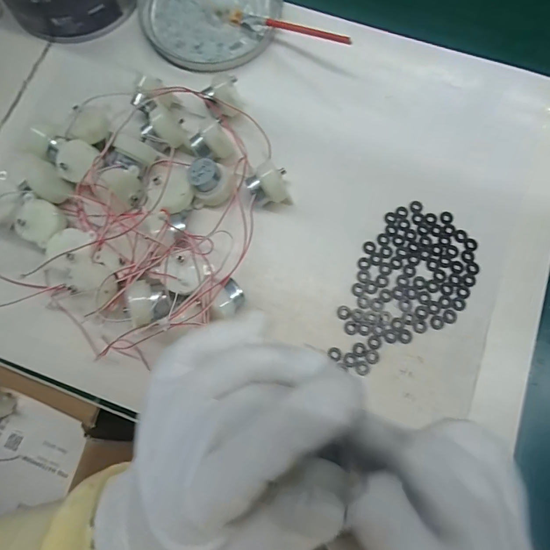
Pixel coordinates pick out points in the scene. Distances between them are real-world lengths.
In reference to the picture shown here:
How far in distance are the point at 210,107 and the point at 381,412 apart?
0.895 ft

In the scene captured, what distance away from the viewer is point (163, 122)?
0.276 m

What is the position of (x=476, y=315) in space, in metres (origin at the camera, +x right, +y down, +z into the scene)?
(0.153, 0.031, 0.266)

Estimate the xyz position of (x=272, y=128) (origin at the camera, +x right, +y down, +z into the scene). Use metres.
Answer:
(-0.002, -0.126, 0.301)

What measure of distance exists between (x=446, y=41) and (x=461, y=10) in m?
0.063

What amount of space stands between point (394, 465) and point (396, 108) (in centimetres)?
28.6

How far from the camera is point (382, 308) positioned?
267mm

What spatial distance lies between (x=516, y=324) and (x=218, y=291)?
224 millimetres

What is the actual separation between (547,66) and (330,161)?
2.690ft

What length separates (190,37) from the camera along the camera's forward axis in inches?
12.72

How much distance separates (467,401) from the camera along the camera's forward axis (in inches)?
9.87

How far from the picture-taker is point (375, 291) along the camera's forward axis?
0.271 metres

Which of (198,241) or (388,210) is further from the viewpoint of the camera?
(388,210)

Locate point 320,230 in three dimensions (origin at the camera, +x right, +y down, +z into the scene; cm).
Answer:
(3.7, -3.7, 28.4)

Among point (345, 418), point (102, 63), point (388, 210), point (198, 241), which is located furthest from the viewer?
point (102, 63)

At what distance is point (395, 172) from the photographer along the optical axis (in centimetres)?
28.9

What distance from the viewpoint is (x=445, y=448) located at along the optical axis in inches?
5.83

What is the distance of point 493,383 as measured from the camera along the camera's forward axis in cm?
25.5

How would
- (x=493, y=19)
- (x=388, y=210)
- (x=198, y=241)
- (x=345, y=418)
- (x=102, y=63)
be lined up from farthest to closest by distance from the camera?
(x=493, y=19) → (x=102, y=63) → (x=388, y=210) → (x=198, y=241) → (x=345, y=418)

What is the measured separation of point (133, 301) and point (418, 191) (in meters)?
0.236

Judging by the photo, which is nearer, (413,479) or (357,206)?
(413,479)

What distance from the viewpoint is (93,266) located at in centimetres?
25.3
